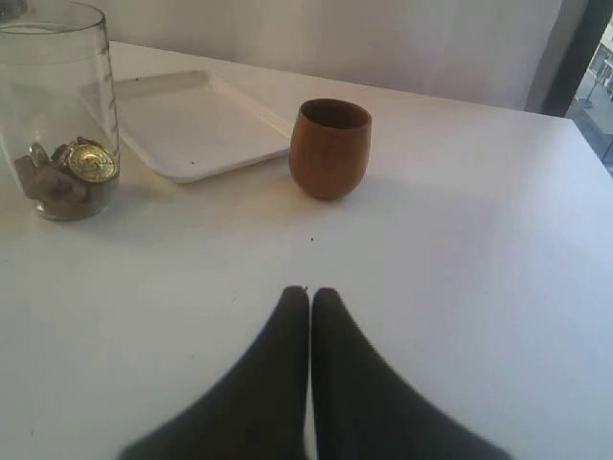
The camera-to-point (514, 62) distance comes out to 67.7 centimeters.
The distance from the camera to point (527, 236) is 43.6 centimeters.
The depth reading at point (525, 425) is 27.8 centimeters.
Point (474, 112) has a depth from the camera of 67.0 centimeters.
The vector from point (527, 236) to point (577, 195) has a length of 12.0 centimeters.
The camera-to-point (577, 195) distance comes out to 50.9 centimeters.
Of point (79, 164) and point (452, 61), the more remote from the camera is point (452, 61).
